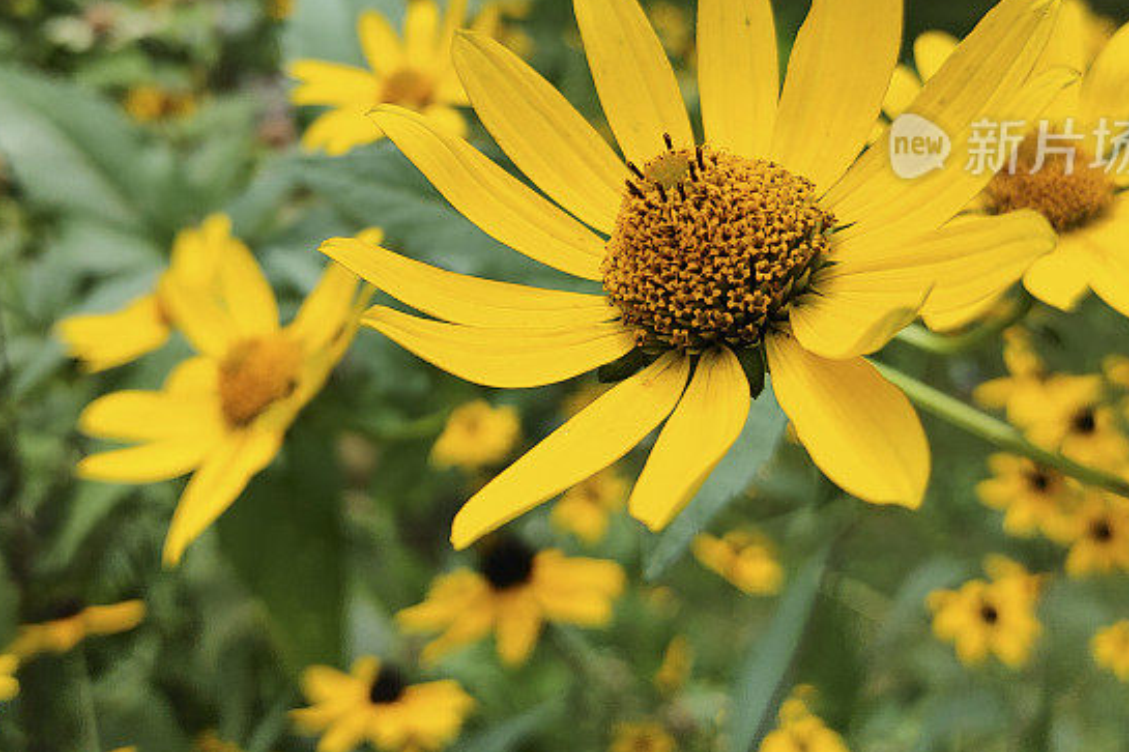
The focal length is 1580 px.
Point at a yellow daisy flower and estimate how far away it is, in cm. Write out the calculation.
Location: (717, 233)
Opposite edges: (425, 357), (1047, 83)
Apparent span = √((1047 − 425)² + (357 − 83)²) = 680 px
Real span ≈ 5.9 cm
Distance = focal length × real span ÷ apparent span = 1580 × 5.9 ÷ 680 = 13.7 cm
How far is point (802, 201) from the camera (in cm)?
14.1
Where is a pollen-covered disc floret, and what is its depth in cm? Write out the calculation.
Location: (711, 247)
Opposite edges: (612, 301), (813, 191)
Apparent span = √((813 − 612)² + (301 − 191)²) = 229 px
Real span ≈ 2.0 cm
Distance = focal length × real span ÷ apparent span = 1580 × 2.0 ÷ 229 = 13.8 cm
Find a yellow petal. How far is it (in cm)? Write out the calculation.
Location: (465, 291)
Opposite edges: (322, 249), (612, 320)
Apparent span = √((612 − 322)² + (320 − 249)²) = 299 px
Real span ≈ 2.6 cm
Distance = focal length × real span ÷ apparent span = 1580 × 2.6 ÷ 299 = 13.7 cm
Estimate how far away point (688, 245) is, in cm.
13.4
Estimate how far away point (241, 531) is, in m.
0.190
